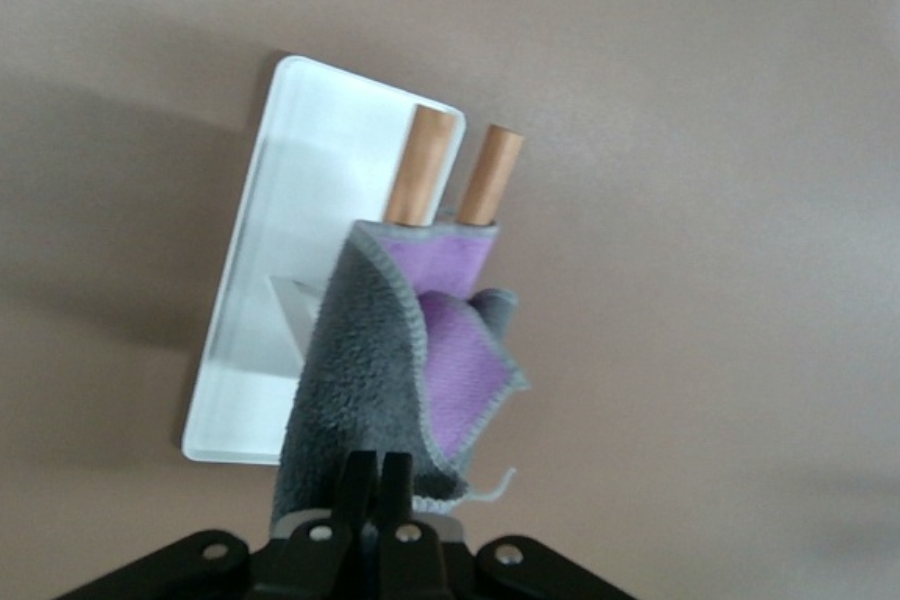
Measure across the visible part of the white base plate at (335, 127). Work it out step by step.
Actual size ≈ 24.2 cm
Edges: (250, 461), (376, 83)
Size in pixels = √((376 − 250)² + (461 − 83)²) = 398 px
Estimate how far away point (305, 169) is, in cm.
32.2
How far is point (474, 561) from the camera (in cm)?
11.5
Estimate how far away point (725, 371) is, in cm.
52.0
